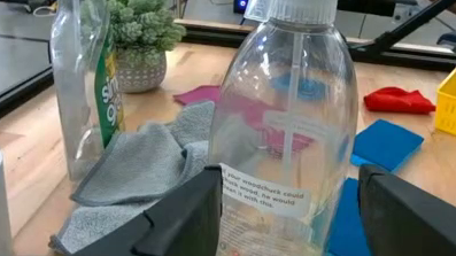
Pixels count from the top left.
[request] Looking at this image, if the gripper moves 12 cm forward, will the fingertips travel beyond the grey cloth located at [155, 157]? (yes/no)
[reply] no
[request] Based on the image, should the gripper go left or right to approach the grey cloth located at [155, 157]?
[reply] left
